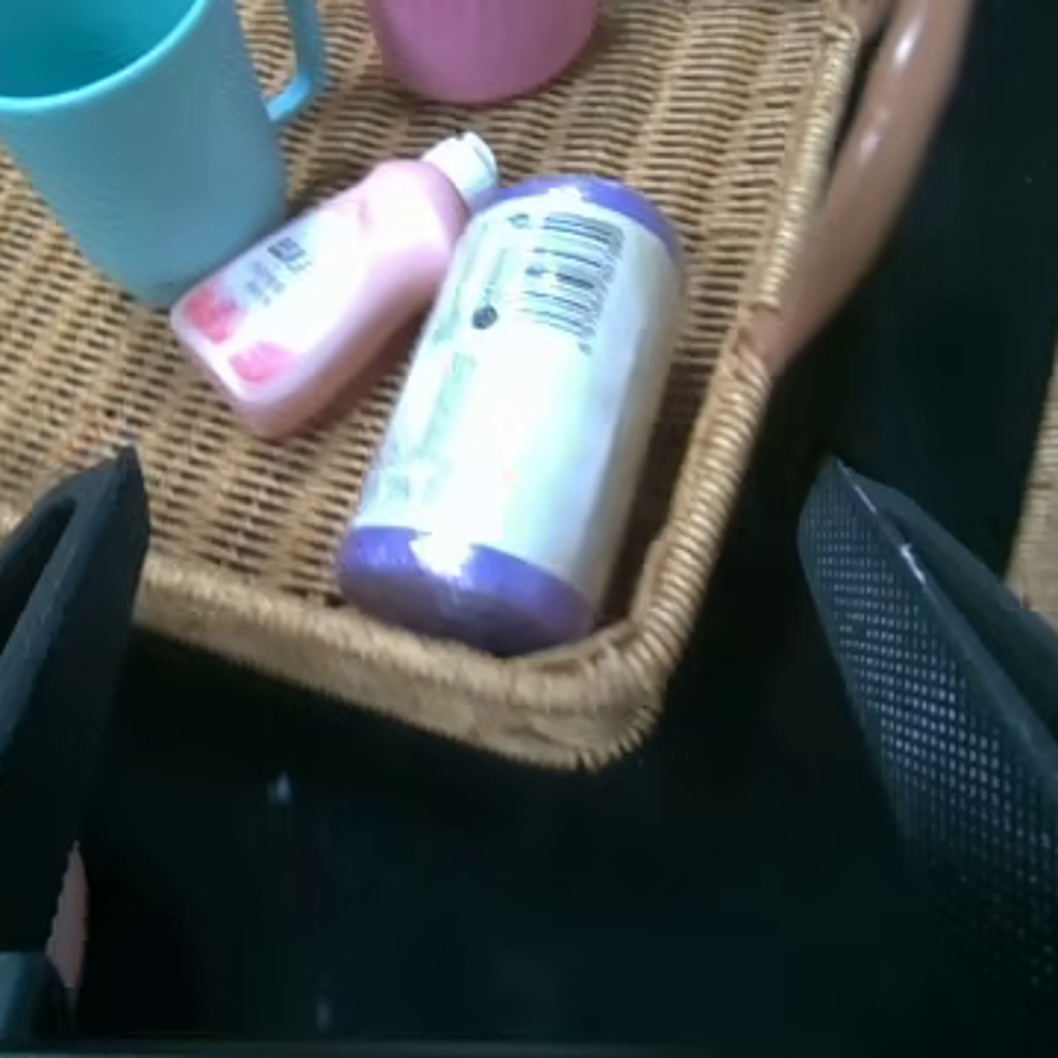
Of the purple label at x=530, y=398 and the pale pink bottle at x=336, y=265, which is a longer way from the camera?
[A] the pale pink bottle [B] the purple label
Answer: A
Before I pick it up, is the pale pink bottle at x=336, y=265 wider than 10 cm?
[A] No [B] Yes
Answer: A
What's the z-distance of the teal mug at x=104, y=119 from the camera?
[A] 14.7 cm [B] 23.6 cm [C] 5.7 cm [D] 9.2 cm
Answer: B
